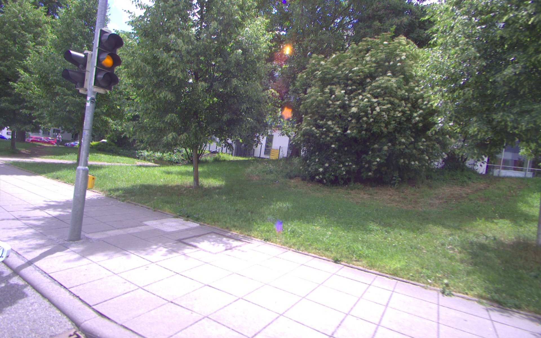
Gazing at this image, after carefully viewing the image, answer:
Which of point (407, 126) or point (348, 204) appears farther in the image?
point (407, 126)

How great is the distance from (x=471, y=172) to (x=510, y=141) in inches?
418

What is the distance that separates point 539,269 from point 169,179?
1100cm

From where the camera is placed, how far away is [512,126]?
13.9 ft

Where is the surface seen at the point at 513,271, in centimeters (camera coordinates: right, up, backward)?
(384, -145, -442)

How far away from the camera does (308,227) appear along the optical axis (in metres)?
6.03

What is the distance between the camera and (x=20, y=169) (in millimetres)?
12075

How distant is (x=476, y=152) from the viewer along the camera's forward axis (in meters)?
4.65

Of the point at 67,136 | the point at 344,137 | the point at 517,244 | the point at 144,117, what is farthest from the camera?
the point at 67,136

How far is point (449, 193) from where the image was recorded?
10.5 meters

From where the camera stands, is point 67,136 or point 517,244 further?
point 67,136

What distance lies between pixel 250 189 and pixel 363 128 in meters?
4.79

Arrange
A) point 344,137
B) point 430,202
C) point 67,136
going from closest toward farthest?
1. point 430,202
2. point 344,137
3. point 67,136

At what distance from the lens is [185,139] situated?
299 inches

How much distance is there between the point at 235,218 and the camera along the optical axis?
656 centimetres

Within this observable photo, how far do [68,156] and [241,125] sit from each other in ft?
62.1

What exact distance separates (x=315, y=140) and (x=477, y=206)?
5.94 m

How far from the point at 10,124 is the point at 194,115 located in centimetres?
1703

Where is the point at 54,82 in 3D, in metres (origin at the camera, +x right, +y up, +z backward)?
(-9.93, 4.14, -12.69)

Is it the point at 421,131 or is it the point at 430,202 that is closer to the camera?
the point at 430,202

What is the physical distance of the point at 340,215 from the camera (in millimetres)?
7251

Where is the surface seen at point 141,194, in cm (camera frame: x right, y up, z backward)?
(-404, -54, -859)

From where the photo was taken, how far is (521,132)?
14.5 ft
